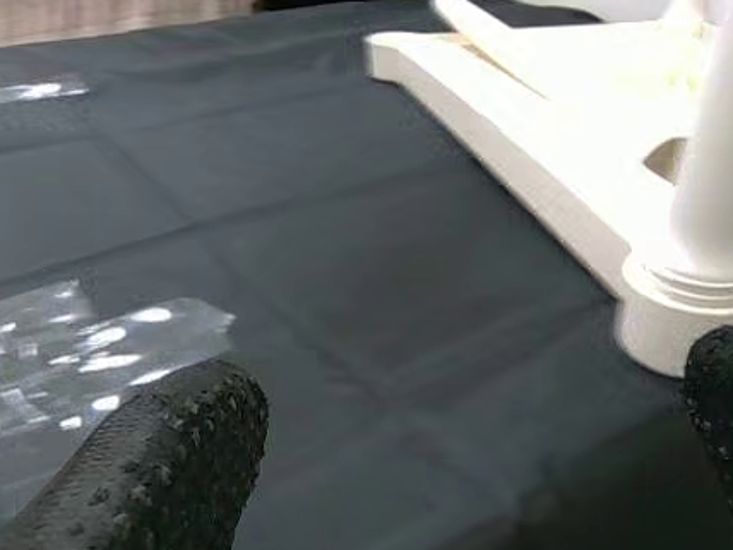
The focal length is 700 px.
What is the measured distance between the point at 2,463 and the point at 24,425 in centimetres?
1.9

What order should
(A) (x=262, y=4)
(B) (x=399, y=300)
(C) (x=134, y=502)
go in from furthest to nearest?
(A) (x=262, y=4), (B) (x=399, y=300), (C) (x=134, y=502)

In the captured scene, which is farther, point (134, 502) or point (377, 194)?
point (377, 194)

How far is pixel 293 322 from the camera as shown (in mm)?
331

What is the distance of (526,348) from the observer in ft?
1.00

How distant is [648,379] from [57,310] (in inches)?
10.89

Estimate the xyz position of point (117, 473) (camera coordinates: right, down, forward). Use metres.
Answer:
(-0.024, 0.019, 0.068)

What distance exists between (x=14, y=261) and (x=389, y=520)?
0.888 feet

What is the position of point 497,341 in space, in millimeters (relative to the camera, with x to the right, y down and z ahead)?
(60, 30, 312)

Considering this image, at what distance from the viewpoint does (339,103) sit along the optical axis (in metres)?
0.60

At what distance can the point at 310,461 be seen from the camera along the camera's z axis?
10.06 inches

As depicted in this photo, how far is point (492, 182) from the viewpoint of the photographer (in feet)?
1.51

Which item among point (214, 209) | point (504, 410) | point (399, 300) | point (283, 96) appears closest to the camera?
point (504, 410)

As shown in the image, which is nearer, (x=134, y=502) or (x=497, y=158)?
(x=134, y=502)

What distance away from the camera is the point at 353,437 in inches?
10.43

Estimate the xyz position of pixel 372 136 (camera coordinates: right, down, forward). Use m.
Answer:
(0.005, -0.105, 0.536)

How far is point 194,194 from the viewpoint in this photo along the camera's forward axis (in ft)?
1.50

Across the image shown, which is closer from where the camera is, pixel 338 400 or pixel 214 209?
pixel 338 400

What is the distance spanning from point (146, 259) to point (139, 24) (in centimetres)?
107.0

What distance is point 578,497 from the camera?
0.24 m

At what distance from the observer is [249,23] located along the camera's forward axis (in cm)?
88.4

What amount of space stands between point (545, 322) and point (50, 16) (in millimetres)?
1198

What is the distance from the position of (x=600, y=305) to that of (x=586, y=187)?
0.07 meters
